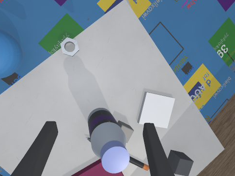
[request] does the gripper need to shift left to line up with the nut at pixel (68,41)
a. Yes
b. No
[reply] a. Yes
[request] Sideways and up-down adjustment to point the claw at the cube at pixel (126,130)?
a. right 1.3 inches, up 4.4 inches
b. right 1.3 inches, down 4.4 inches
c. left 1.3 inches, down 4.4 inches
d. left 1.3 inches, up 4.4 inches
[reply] b. right 1.3 inches, down 4.4 inches
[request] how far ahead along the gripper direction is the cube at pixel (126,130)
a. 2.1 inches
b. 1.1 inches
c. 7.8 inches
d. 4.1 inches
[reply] d. 4.1 inches
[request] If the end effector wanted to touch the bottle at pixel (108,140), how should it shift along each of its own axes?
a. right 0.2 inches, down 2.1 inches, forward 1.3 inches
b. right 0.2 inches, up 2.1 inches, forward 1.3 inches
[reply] a. right 0.2 inches, down 2.1 inches, forward 1.3 inches
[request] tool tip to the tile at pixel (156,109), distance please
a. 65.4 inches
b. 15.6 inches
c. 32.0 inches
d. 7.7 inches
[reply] d. 7.7 inches
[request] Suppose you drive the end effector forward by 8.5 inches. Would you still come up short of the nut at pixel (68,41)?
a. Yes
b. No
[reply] b. No
